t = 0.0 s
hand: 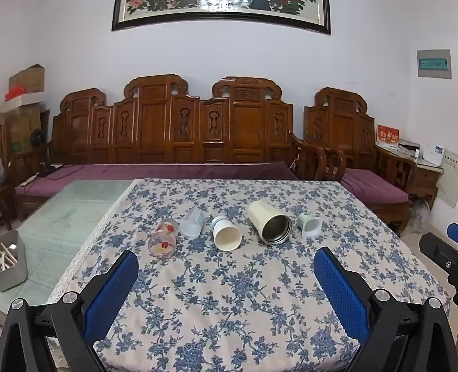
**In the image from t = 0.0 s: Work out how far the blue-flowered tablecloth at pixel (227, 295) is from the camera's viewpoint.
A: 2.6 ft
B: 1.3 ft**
B: 1.3 ft

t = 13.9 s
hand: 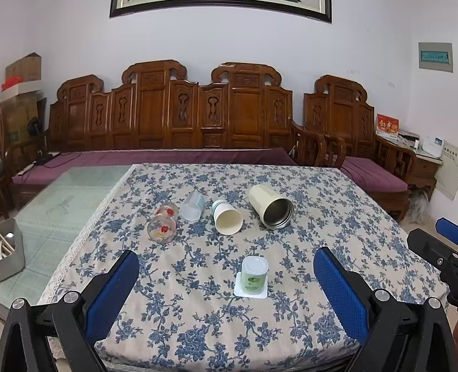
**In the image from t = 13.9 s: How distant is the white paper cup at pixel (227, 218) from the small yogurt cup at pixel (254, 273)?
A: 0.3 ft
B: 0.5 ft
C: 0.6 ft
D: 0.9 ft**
C: 0.6 ft

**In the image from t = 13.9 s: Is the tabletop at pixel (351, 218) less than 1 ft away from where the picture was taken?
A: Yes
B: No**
B: No

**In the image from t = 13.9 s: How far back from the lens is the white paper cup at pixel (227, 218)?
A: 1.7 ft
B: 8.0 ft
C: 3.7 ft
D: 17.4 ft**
A: 1.7 ft

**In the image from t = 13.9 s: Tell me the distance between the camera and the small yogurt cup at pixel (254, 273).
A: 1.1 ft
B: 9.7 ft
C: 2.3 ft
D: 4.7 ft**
A: 1.1 ft

